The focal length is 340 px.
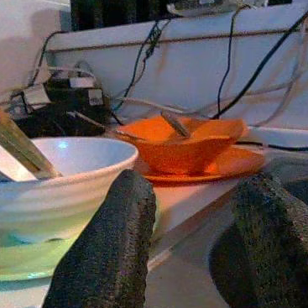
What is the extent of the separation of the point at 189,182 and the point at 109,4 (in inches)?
21.61

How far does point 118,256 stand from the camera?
66 millimetres

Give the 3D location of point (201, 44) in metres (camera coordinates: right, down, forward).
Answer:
(0.087, -0.197, 0.607)

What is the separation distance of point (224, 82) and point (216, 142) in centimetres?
23.1

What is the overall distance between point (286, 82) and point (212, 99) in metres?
0.14

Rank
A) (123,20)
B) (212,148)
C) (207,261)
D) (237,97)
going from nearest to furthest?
(207,261)
(212,148)
(237,97)
(123,20)

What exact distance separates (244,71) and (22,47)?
54.2 centimetres

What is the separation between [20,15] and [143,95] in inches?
14.27

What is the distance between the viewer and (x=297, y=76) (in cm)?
51.8

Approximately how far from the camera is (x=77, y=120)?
0.68 metres

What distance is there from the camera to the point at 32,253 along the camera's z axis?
25.2 cm

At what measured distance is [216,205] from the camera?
35.5 cm

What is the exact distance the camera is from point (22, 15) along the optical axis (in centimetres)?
81.5

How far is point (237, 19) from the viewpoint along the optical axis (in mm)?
547

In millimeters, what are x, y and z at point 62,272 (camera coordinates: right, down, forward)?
(-17, 23, 66)

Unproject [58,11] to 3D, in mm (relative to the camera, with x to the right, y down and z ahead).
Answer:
(-243, -364, 881)

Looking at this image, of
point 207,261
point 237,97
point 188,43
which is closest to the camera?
point 207,261

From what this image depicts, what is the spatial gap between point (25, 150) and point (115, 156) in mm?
114

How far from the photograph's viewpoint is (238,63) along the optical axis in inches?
22.44

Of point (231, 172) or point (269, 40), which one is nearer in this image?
point (231, 172)

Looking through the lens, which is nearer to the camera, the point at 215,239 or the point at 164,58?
the point at 215,239

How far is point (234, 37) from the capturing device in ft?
1.85

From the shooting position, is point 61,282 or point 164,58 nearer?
point 61,282
